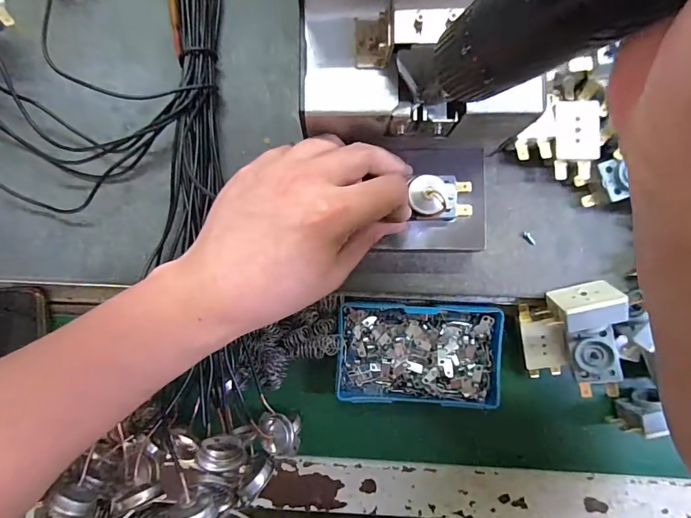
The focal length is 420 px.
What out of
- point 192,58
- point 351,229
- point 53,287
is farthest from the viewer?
point 53,287

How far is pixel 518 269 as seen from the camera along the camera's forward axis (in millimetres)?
302

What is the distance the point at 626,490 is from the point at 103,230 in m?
0.429

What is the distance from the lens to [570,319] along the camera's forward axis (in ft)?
0.913

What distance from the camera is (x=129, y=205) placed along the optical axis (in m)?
0.288

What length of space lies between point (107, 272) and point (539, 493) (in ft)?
1.179

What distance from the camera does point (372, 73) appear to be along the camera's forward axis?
0.224 metres

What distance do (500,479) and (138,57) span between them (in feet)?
1.383

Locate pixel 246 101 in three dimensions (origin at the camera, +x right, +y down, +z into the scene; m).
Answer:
(-0.075, -0.118, 0.307)

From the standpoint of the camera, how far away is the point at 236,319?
0.675 feet

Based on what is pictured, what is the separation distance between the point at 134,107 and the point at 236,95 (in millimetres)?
77

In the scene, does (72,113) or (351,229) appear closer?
(351,229)

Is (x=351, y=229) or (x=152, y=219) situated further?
(x=152, y=219)

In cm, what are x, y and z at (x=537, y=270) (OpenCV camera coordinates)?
(13.2, 0.8, 30.2)

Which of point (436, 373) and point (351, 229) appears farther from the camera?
point (436, 373)

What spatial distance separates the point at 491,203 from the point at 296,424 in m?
0.206

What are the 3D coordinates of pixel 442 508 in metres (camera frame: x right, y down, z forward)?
(0.071, 0.187, 0.320)

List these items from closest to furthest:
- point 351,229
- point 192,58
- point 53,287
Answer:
point 351,229 → point 192,58 → point 53,287

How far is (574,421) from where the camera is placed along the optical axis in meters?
0.330

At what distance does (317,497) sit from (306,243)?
8.69 inches

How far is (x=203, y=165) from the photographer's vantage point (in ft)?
0.940

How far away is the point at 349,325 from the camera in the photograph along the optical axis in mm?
309

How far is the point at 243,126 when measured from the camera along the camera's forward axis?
30.4cm
